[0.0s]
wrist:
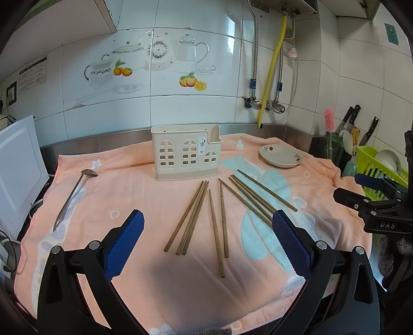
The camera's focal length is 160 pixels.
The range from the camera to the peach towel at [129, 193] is 0.370 m.
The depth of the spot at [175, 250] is 0.248 m.
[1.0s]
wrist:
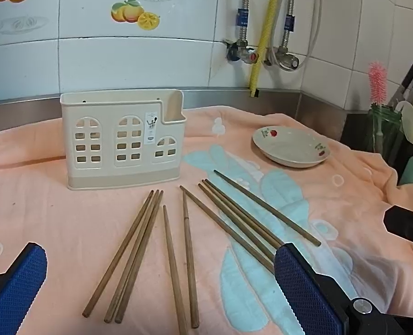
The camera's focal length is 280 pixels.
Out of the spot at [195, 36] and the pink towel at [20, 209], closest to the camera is the pink towel at [20, 209].
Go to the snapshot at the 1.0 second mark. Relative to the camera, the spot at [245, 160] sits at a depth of 0.594 m.
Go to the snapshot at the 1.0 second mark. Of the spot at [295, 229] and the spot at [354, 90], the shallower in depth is the spot at [295, 229].
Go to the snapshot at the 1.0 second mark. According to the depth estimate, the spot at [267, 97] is 0.709 m from the camera.
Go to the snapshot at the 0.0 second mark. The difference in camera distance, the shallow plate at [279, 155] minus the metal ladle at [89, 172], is 0.240 m.
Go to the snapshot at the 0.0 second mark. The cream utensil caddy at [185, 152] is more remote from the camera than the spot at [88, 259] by 0.365 m.
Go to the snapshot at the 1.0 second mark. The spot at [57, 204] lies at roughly 0.369 m from the camera.
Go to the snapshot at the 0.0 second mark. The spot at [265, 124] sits 0.668 m from the camera.
